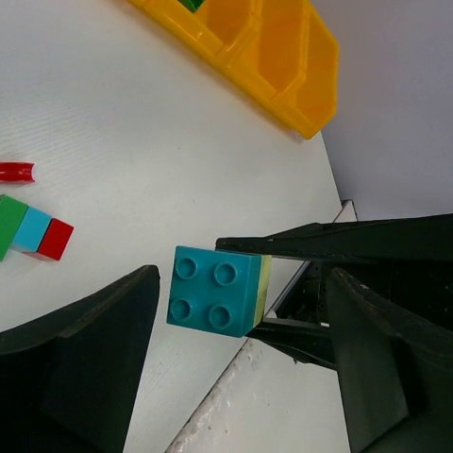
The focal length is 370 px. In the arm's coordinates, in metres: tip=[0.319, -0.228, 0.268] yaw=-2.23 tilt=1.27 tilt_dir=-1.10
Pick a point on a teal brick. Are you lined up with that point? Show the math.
Teal brick: at (206, 291)
Spot straight below the gripper: (240, 274)
Offset right in the image ≈ -0.014 m
Offset up in the image ≈ -0.007 m
Image right, in the arm's axes = (cos(yaw), sin(yaw)) = (cos(-2.23), sin(-2.23)) = (-0.612, -0.790)
Image up, in the arm's axes = (-sin(yaw), cos(yaw)) = (0.790, -0.612)
Move = offset right × image right + offset up × image up = -0.014 × (-0.612, -0.790) + (-0.007) × (0.790, -0.612) = (0.003, 0.015) m
Target = tip + move = (0.319, -0.228) + (0.003, 0.015) = (0.322, -0.213) m
Length of the move = √(0.003² + 0.015²) = 0.015 m
Lined up (within 0.02 m)? 0.015 < 0.02, so yes
